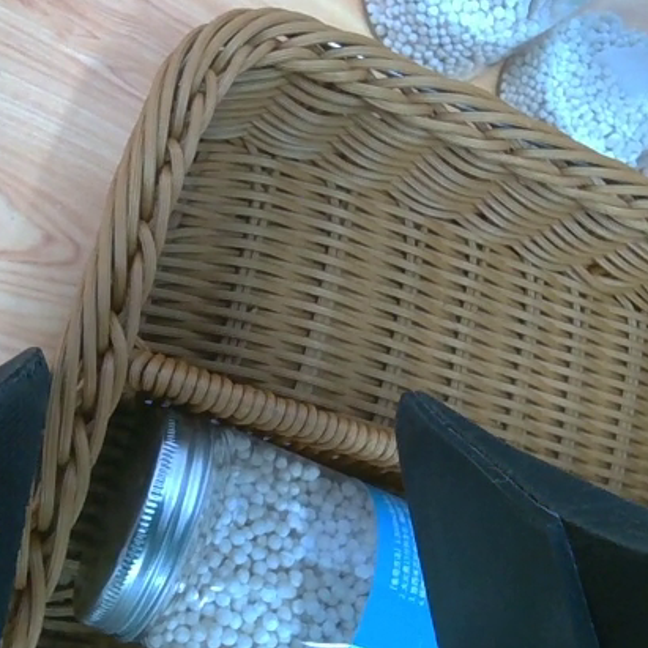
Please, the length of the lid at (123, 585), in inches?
around 2.0 inches

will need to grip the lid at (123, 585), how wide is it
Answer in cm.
around 2.1 centimeters

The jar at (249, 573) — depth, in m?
around 0.156 meters

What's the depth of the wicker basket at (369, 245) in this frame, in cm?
around 23.7 centimeters

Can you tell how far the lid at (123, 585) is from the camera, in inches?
around 5.8 inches

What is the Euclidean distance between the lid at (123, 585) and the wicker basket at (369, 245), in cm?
around 14.1 centimeters

